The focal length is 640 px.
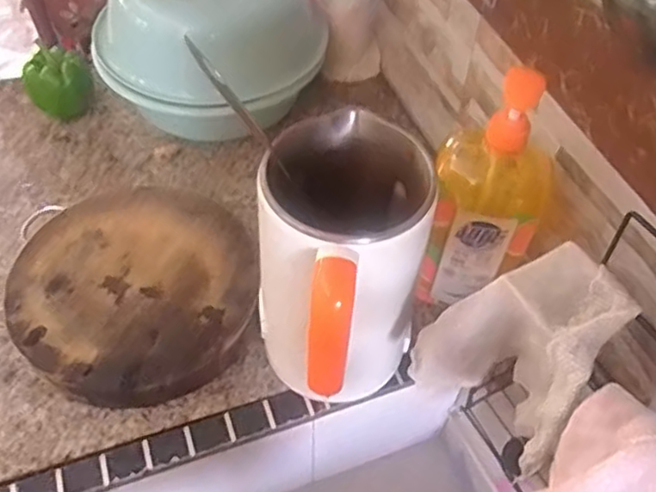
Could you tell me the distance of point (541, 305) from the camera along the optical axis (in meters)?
0.411

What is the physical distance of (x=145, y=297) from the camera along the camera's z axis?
680mm

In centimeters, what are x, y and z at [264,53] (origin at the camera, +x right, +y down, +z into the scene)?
(-8.3, -25.2, 83.6)

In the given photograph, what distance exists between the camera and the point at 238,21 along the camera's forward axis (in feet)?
2.595

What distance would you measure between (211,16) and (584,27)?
0.445 m

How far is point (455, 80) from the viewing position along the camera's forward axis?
0.775m

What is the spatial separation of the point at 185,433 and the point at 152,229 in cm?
23.5

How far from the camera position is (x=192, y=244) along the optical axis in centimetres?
72.3

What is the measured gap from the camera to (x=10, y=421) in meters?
0.628

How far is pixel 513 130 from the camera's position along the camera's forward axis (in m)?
0.549

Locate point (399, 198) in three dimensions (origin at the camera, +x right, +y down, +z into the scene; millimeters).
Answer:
(63, -42, 557)

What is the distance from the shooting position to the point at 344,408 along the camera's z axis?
65.9 centimetres

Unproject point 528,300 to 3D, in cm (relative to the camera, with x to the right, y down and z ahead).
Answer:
(13.0, 3.6, 41.6)

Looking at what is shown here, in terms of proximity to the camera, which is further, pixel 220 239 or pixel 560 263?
pixel 220 239

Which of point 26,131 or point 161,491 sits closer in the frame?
point 161,491

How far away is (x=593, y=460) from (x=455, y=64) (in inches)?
20.62

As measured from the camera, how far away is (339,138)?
52.7 centimetres

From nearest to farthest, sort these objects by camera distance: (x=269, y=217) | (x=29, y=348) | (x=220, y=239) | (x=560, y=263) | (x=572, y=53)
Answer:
(x=560, y=263) → (x=269, y=217) → (x=572, y=53) → (x=29, y=348) → (x=220, y=239)

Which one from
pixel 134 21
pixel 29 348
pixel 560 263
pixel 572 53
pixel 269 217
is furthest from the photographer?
pixel 134 21

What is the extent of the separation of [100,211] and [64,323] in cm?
14.7

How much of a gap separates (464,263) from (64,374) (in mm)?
410

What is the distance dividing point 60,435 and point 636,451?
1.694 ft

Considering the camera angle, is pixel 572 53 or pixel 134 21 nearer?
pixel 572 53
